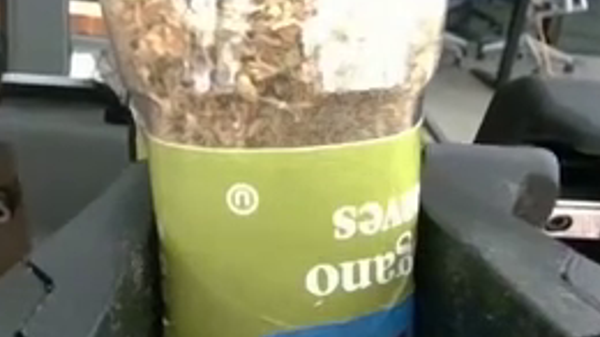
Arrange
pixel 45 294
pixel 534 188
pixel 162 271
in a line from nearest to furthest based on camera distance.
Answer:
1. pixel 45 294
2. pixel 162 271
3. pixel 534 188

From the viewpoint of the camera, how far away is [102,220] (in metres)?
0.084

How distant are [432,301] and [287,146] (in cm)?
2.6

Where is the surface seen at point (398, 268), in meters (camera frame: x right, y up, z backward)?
(0.011, -0.011, -0.089)

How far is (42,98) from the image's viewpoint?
0.146 m

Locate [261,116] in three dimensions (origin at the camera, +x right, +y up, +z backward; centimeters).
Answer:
(-0.4, 0.5, -7.8)

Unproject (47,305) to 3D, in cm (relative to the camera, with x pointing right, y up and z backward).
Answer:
(-2.2, -1.2, -6.5)

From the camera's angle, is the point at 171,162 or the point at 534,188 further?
the point at 534,188

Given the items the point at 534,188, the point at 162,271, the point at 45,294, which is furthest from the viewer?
the point at 534,188

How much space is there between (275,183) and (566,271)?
29mm

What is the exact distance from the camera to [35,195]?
0.132 m

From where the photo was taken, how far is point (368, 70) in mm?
79

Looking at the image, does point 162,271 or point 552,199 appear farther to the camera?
point 552,199

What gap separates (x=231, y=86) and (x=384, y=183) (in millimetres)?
20

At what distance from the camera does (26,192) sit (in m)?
0.131

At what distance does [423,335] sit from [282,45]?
0.130 feet

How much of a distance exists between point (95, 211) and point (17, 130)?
5.1 cm

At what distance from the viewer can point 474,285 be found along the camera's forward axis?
0.079 meters

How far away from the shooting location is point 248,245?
0.082 metres

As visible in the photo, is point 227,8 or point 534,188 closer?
point 227,8

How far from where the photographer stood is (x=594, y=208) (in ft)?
0.564

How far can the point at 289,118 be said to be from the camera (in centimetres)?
7.8

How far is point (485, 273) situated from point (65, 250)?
0.137 feet
